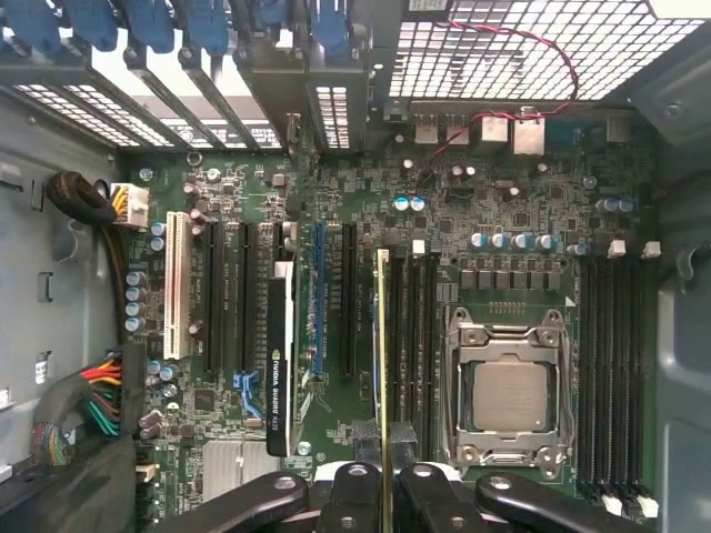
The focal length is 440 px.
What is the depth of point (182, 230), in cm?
25.5
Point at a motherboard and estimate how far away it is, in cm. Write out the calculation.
Pixel: (502, 261)
Opposite edges: (131, 333), (652, 305)
Apparent span = √((652 − 131)² + (333 − 305)²) = 522 px
True span ≈ 31.5 cm
Distance from the camera = focal length × true span / apparent span = 440 × 31.5 / 522 = 26.6 cm
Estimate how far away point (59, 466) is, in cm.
19.5
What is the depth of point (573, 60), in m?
0.187
